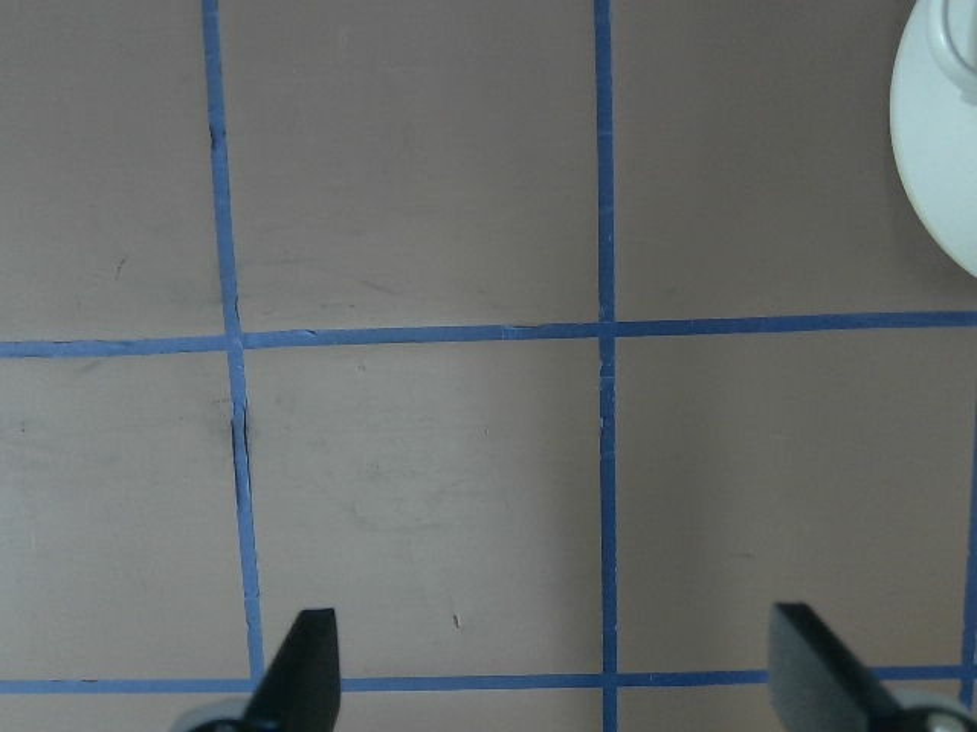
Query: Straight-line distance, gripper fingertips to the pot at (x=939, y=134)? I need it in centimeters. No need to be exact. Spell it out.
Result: Thirty-seven centimetres.
